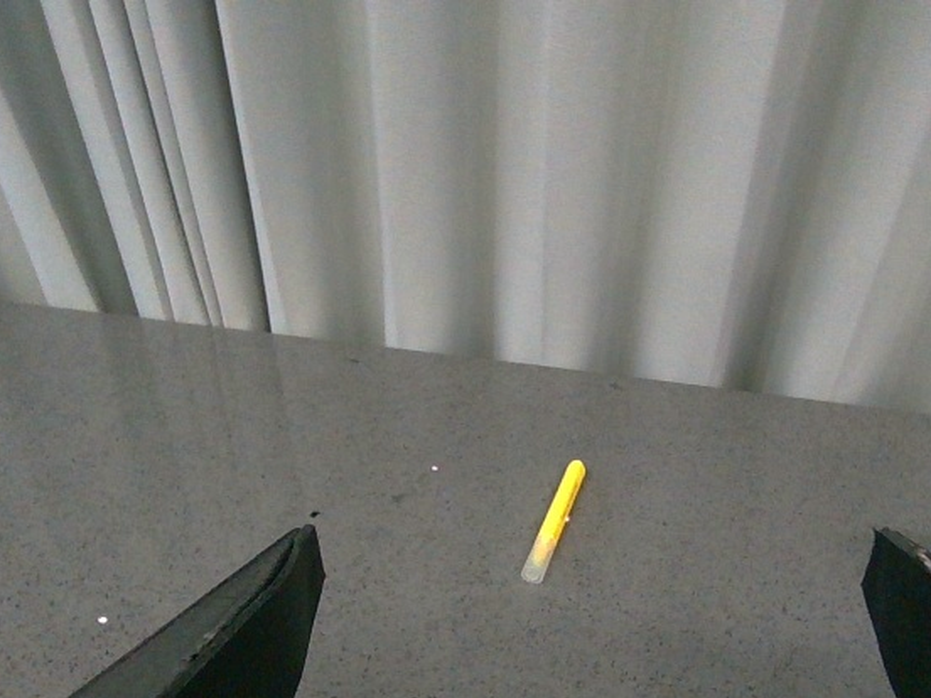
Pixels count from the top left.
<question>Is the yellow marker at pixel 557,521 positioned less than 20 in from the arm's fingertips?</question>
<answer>Yes</answer>
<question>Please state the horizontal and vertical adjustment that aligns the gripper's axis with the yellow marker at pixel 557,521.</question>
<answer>Right by 0.6 in, then down by 9.7 in</answer>
